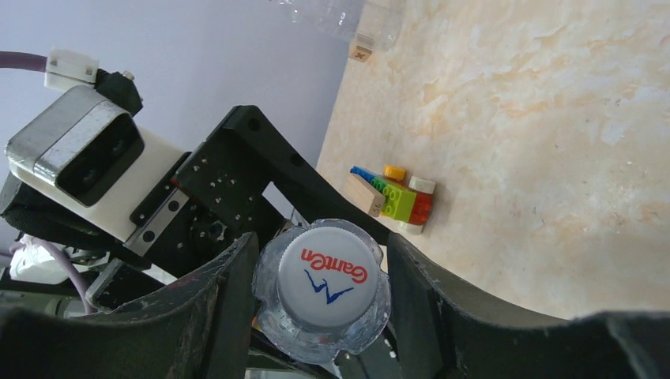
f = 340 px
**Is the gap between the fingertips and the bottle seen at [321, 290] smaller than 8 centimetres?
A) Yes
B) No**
A

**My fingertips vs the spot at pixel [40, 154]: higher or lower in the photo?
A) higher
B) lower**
B

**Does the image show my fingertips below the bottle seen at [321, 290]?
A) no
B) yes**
A

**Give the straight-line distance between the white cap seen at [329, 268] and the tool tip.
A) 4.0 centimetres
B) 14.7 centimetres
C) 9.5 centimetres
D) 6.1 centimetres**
A

